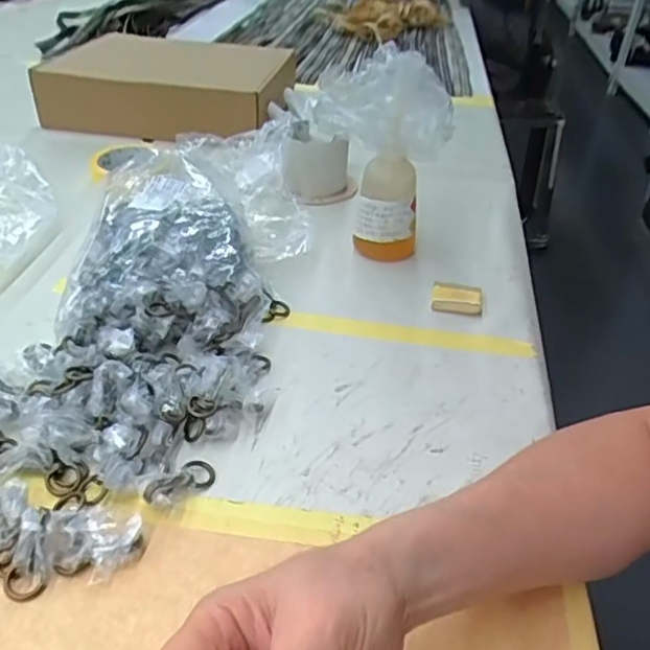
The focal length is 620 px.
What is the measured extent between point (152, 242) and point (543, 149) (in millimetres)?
2265

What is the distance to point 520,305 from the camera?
587 mm

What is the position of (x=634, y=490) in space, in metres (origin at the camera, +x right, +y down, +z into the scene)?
(0.169, 0.090, 0.338)

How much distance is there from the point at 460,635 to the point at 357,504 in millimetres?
101

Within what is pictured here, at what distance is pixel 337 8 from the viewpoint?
1.57 meters

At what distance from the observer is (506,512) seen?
12.58 inches

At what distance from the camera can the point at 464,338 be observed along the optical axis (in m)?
0.55

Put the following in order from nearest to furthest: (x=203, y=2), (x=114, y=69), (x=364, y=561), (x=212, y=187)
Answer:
(x=364, y=561)
(x=212, y=187)
(x=114, y=69)
(x=203, y=2)

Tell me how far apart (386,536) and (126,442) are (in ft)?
0.69

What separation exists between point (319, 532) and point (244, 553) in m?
0.05

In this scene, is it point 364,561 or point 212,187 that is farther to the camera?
point 212,187

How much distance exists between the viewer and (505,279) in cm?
62.9

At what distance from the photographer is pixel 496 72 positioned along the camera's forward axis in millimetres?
1966

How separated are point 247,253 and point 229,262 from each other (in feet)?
0.15

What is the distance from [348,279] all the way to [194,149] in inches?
12.35

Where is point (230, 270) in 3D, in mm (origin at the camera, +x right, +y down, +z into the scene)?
(-79, -46, 516)

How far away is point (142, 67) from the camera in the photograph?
3.530ft

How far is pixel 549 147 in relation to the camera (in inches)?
97.47

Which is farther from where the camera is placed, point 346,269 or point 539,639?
point 346,269

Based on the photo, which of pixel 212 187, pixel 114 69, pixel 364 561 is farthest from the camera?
pixel 114 69

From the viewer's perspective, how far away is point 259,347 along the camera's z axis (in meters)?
0.50

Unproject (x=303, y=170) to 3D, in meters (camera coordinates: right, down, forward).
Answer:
(-0.025, -0.181, 0.730)
